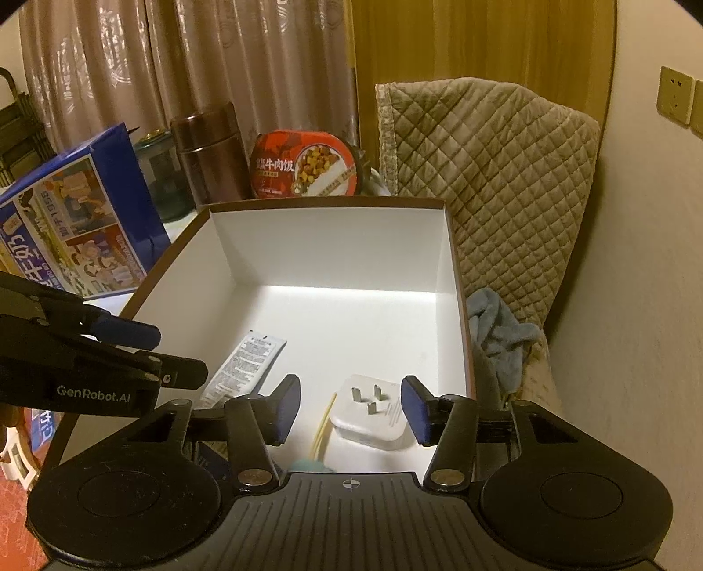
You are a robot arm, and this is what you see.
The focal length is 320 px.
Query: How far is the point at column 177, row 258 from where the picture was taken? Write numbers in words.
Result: twenty-seven centimetres
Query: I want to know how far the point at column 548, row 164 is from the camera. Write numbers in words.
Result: forty-six centimetres
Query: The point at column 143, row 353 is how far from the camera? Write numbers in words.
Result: fourteen centimetres
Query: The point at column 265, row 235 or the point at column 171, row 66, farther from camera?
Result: the point at column 171, row 66
